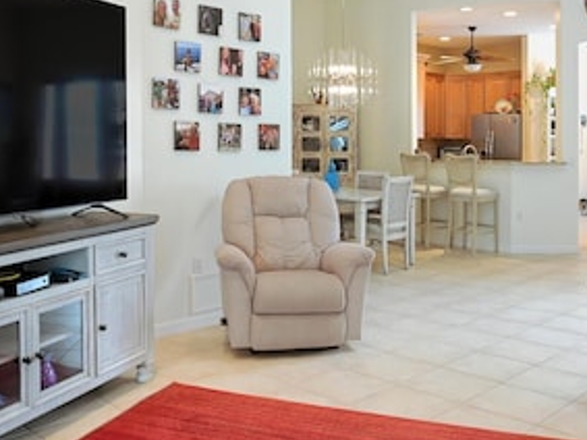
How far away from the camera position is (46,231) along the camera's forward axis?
10.2ft

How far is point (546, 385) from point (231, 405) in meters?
1.63

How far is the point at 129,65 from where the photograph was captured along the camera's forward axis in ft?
13.6

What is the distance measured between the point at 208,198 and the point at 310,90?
3966 millimetres

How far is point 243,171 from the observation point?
194 inches

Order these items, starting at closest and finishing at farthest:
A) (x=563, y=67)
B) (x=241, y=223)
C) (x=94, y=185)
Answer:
(x=94, y=185) < (x=241, y=223) < (x=563, y=67)

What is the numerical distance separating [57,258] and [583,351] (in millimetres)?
3022

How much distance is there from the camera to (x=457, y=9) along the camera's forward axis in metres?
7.86

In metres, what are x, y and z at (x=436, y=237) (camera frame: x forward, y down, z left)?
(8.17, 0.20, -1.71)

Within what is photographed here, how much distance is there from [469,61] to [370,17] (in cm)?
319

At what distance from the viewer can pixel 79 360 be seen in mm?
3325

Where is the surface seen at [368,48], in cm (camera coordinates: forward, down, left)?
(835, -212, -93)

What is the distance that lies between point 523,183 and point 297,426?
5143mm

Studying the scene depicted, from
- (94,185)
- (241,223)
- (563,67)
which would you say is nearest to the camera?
(94,185)

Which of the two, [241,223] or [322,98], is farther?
[322,98]

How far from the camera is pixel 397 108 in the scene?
811 centimetres

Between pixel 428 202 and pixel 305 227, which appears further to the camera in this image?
pixel 428 202

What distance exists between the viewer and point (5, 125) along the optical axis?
305 centimetres

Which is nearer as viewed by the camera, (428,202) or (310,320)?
(310,320)

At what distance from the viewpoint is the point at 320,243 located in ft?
14.6

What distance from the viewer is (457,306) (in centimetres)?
529

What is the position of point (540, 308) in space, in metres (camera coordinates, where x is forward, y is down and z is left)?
(5.18, 0.66, -1.86)

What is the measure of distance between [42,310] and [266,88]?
8.19 ft
